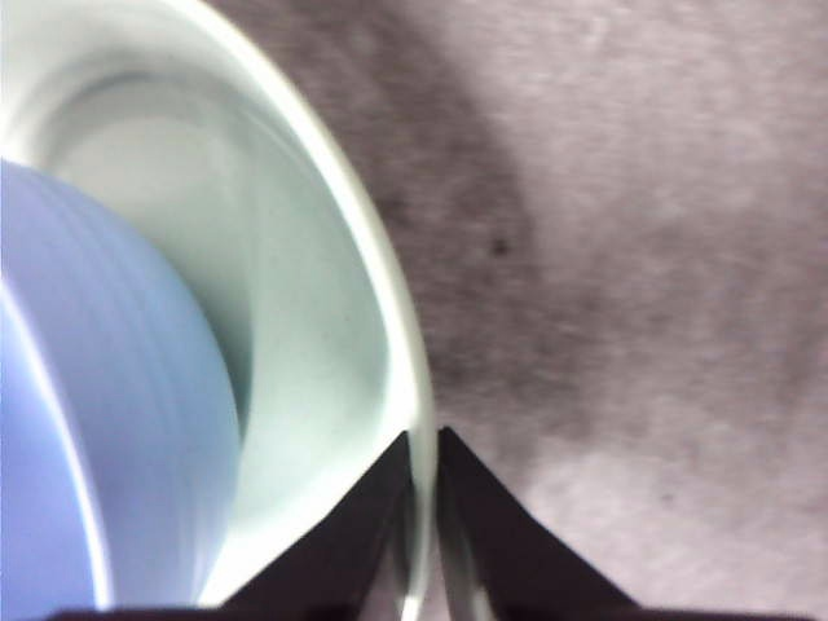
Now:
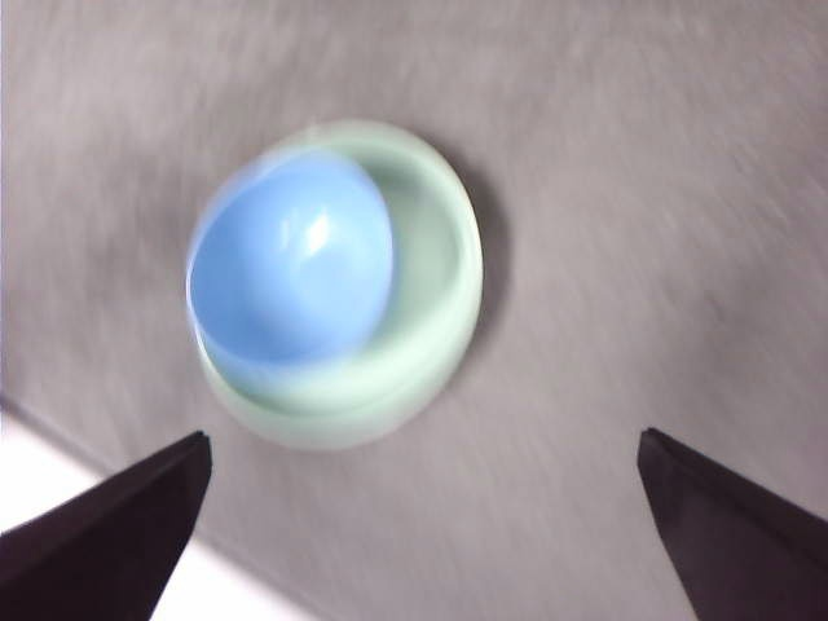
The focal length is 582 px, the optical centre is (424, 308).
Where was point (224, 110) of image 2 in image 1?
out of view
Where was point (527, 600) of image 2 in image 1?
out of view
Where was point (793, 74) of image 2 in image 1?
out of view
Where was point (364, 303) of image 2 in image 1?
out of view
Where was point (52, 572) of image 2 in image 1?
on the gripper
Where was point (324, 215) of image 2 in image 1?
out of view
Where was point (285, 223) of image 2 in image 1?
out of view
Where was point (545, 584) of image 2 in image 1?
out of view
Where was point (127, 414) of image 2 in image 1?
out of view
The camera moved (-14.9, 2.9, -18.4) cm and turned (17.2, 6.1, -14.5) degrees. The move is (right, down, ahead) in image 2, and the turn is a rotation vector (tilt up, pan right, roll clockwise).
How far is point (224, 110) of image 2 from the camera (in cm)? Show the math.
Same point in image 1: out of view, so can't triangulate
Estimated depth: about 44.7 cm
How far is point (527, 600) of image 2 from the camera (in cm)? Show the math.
Same point in image 1: out of view, so can't triangulate
Estimated depth: about 30.7 cm
